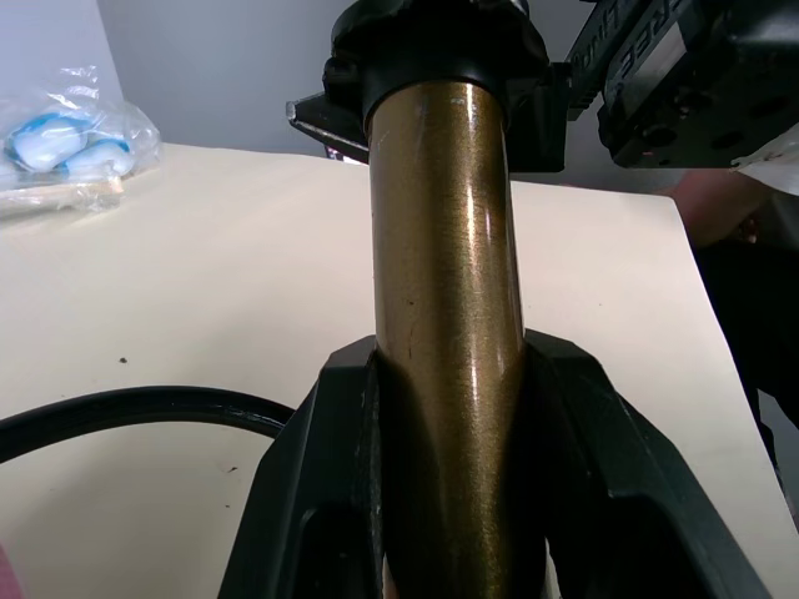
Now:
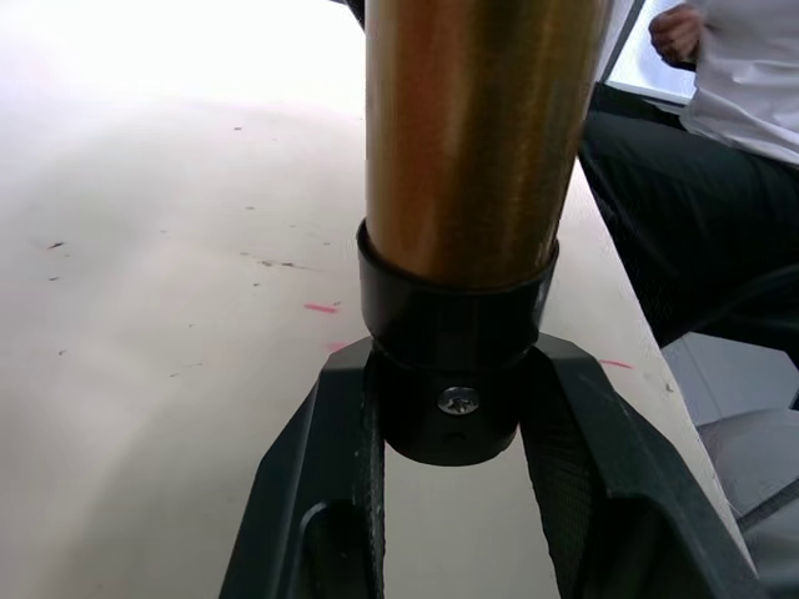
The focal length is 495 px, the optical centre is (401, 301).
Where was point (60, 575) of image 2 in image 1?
out of view
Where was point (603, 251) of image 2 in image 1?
[757, 504]
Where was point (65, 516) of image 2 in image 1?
out of view
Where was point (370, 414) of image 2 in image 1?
on the gripper
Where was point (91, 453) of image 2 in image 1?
out of view
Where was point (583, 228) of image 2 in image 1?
[731, 468]
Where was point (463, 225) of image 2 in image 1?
moved
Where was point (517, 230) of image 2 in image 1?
on the gripper
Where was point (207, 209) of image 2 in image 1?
hidden
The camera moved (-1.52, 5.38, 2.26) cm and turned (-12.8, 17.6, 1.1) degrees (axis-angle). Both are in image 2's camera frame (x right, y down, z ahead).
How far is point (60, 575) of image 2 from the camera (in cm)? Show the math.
Same point in image 1: out of view, so can't triangulate
Depth ≈ 9.7 cm
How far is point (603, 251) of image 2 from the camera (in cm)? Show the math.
Same point in image 1: (757, 504)
Lens distortion: small
With the camera's turn undone = (757, 504) rotated by (12.8, -17.6, -1.1) degrees = (552, 360)
Disparity in y = 360 − 251 = 109 px
Pixels from centre = 360 − 301 = 59 px
Depth = (focal length × move down − pixels from centre × move ahead) ÷ disparity = (495 × 5.38 − 59 × 2.26) ÷ 109 = (2663.1 − 133.34) ÷ 109 = 2529.76 ÷ 109 = 23.2 cm
